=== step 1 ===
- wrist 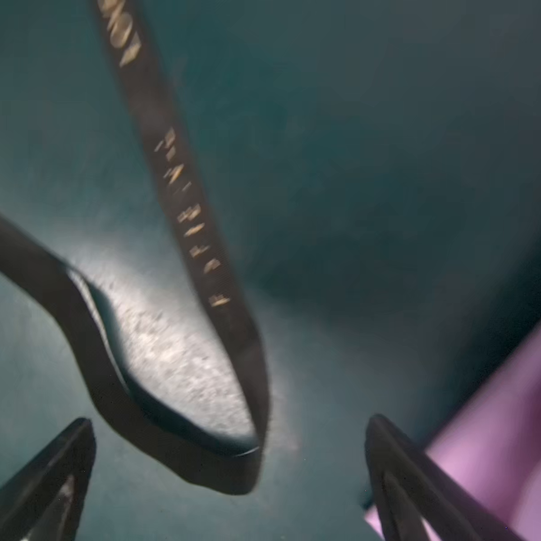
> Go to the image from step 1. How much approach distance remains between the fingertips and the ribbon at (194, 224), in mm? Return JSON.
{"answer_mm": 97}
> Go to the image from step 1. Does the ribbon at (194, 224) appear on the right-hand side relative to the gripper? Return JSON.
{"answer": false}
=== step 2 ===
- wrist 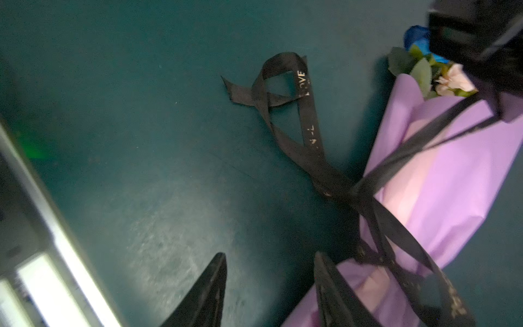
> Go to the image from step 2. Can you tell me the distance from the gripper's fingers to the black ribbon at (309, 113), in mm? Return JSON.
{"answer_mm": 202}
